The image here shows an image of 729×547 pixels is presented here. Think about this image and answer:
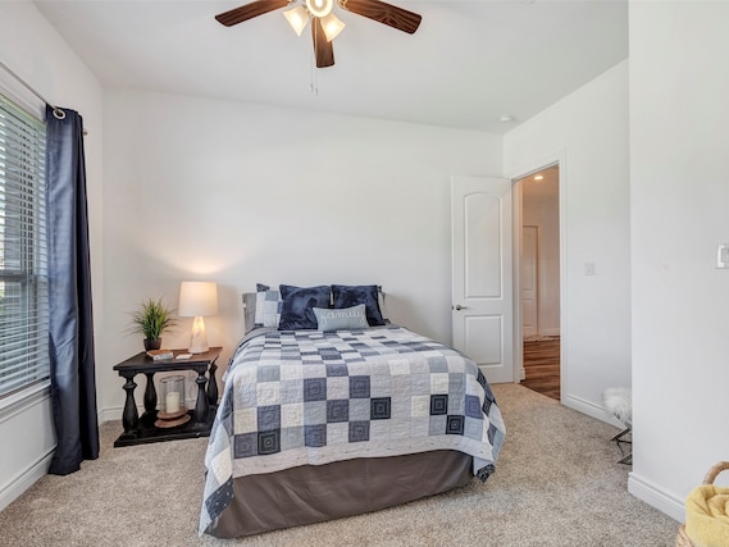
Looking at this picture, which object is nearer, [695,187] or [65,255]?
[695,187]

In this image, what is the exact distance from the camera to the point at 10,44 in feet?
6.52

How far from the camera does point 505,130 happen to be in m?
3.98

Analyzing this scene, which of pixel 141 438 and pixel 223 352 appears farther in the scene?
pixel 223 352

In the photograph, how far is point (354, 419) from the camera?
1.77 meters

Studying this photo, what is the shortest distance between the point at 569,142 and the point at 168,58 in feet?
10.9

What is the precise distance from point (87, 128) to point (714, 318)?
406cm

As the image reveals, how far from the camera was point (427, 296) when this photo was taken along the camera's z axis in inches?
152

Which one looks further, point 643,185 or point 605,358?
point 605,358

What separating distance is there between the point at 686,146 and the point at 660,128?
17 cm

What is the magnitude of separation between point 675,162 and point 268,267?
116 inches

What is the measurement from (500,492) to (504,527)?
0.93 ft

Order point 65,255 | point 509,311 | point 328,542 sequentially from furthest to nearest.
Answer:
point 509,311 > point 65,255 > point 328,542

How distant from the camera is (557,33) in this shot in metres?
2.40

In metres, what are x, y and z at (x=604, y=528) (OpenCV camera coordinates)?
(1.08, 1.15, 1.65)

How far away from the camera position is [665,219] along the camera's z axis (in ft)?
5.77

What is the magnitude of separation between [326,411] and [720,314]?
1.77m

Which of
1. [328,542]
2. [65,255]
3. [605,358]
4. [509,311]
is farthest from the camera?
[509,311]

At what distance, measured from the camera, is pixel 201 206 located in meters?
3.30

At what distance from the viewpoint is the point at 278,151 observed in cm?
349

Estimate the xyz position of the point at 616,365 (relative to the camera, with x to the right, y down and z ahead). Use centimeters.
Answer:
(195, 71, 282)

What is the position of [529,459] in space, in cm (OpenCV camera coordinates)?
(103, 116, 228)

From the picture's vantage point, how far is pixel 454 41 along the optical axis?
2489 millimetres
